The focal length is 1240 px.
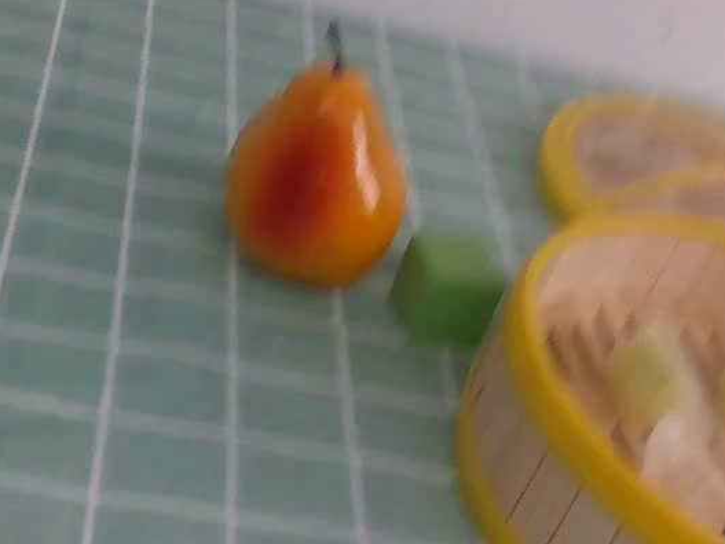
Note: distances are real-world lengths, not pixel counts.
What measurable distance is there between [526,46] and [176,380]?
46.2 centimetres

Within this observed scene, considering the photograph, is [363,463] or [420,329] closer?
[363,463]

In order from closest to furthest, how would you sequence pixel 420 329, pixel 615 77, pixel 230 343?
pixel 230 343 → pixel 420 329 → pixel 615 77

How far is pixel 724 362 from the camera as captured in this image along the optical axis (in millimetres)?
559

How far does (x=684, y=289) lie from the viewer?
0.58m

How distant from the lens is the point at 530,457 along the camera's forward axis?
0.43 m

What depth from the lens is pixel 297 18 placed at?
2.634ft

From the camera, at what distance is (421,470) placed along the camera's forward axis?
1.571 ft

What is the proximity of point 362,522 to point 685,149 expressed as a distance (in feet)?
1.22

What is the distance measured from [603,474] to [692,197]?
11.52 inches

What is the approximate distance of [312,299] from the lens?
0.55 m

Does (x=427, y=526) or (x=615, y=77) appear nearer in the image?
(x=427, y=526)

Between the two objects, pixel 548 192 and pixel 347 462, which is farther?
pixel 548 192

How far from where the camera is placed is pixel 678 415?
48.3 centimetres

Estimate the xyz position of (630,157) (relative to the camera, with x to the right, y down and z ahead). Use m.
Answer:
(0.146, -0.062, 0.694)

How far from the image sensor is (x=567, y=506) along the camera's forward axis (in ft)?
1.38

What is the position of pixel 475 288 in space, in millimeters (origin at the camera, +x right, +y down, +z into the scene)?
(48, 7, 533)

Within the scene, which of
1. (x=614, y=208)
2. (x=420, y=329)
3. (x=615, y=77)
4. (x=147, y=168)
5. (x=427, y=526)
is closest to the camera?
(x=427, y=526)

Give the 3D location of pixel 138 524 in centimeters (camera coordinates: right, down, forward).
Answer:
(-7.6, 8.5, 41.2)

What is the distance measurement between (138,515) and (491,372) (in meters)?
0.14

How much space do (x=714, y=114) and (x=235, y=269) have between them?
458mm

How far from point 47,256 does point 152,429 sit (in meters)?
0.11

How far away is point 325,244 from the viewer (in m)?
0.52
